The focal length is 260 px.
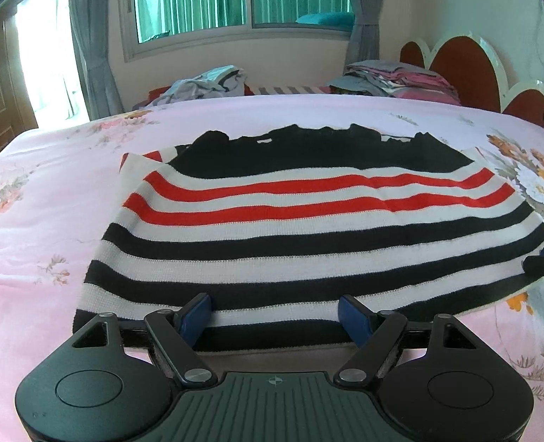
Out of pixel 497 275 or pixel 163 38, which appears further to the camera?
pixel 163 38

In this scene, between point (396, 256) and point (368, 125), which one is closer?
point (396, 256)

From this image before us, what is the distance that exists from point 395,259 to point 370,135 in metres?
0.226

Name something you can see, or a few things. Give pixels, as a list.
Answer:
- bed [47,204]

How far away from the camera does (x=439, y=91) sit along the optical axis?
0.917 meters

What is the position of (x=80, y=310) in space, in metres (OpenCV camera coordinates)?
(-0.110, 0.049, 0.115)

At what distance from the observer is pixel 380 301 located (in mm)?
151

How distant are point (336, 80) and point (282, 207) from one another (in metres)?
1.401

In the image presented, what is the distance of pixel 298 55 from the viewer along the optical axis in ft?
5.164

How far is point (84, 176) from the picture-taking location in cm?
28.0

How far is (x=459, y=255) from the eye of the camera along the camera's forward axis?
0.174 meters

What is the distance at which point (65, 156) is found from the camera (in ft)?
1.088

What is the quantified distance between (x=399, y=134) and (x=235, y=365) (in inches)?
15.34

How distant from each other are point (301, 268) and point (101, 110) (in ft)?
6.215

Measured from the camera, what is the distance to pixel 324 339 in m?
0.134

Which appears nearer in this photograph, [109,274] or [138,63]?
[109,274]

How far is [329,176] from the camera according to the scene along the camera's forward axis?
24.6cm

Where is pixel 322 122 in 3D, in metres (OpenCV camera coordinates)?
(0.076, -0.150, 0.379)
